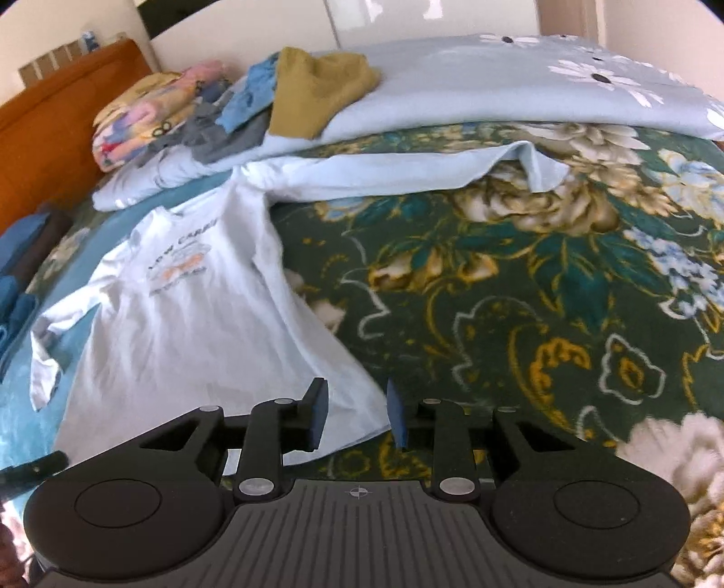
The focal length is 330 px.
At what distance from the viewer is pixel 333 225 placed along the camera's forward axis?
13.69 inches

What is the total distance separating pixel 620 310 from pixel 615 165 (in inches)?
9.90

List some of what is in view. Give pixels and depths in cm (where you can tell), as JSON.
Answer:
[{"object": "mustard garment", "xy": [312, 91], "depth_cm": 46.4}, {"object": "patterned pillow", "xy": [140, 118], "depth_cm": 89.9}, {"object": "dark floral cover", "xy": [521, 317], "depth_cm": 21.6}, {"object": "pale blue quilt", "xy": [521, 91], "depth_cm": 40.1}, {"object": "orange headboard", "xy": [59, 131]}]

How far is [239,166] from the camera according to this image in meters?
0.509

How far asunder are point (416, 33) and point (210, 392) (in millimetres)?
1818

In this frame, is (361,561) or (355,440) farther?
(355,440)

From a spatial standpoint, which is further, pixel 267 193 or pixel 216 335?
pixel 267 193

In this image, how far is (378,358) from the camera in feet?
0.750

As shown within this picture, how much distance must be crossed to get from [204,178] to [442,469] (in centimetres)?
67.9

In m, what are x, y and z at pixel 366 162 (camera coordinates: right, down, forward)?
(0.010, -0.174, 0.377)

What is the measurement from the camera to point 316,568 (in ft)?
0.126

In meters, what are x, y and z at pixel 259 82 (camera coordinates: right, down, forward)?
(-0.205, -0.471, 0.570)

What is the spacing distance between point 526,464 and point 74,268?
0.865 metres

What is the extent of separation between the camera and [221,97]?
1.247 m

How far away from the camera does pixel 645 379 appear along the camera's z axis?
15.8 cm

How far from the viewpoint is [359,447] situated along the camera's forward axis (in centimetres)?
19.3

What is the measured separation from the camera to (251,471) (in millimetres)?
63

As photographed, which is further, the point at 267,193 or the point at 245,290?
the point at 267,193
